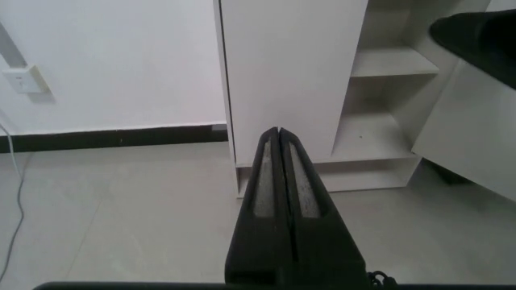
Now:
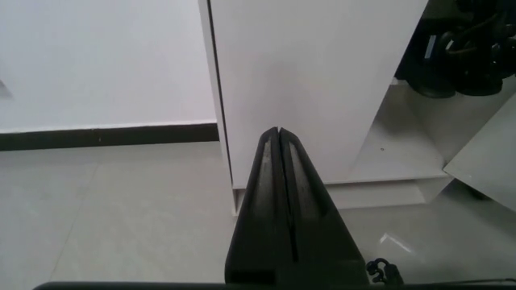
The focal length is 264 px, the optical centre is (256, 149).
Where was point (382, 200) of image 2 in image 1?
[364, 183]
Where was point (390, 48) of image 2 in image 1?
[347, 43]
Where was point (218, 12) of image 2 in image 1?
[229, 19]
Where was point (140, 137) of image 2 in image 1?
[157, 137]
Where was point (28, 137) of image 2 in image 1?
[62, 138]
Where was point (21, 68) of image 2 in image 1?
[67, 77]
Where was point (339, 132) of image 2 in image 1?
[318, 111]
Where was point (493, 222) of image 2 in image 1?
[460, 199]
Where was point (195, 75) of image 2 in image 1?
[205, 81]
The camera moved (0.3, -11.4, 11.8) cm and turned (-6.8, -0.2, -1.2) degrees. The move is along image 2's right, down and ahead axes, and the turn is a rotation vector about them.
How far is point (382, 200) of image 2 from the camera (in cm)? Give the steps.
In image 1: (364, 183)
Lens distortion: small
Without the rotation = (364, 183) rotated by (6.8, 0.2, 1.2) degrees = (364, 154)
Parallax in y = 154 − 200 = -46 px
Pixels from centre = 154 − 149 = 5 px
Depth = (focal length × move down − pixels from centre × move ahead) / parallax = (264 × (-11.4) − 5 × 11.8) / (-46) = (-3009.6 − 59) / (-46) = -3068.6 / (-46) = 66.7 cm
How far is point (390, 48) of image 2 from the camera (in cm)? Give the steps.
In image 1: (347, 43)
Lens distortion: small
Without the rotation = (347, 43) rotated by (6.8, 0.2, 1.2) degrees = (356, 7)
Parallax in y = 7 − 48 = -41 px
Pixels from centre = 7 − 149 = -142 px
Depth = (focal length × move down − pixels from centre × move ahead) / parallax = (264 × (-11.4) − (-142) × 11.8) / (-41) = (-3009.6 − (-1675.6)) / (-41) = -1334 / (-41) = 32.5 cm
